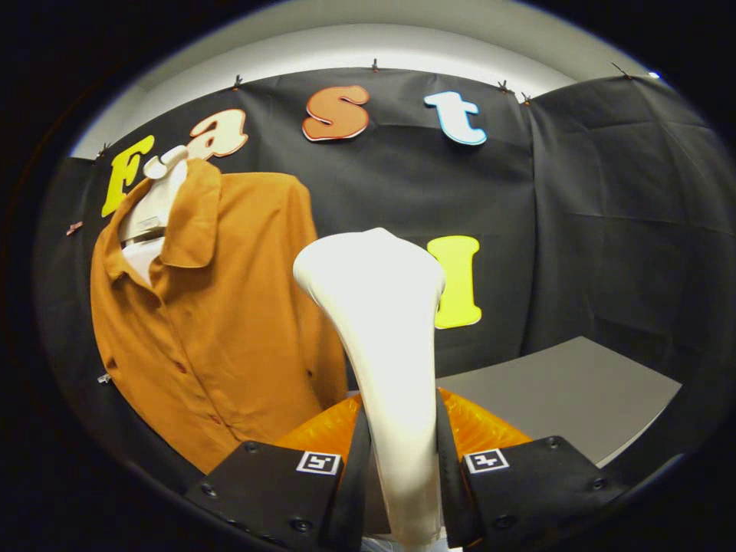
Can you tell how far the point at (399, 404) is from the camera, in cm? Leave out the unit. 10.0
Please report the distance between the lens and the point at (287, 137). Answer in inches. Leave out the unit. 24.3
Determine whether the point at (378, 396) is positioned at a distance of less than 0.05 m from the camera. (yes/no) no
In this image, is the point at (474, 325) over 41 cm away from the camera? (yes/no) yes
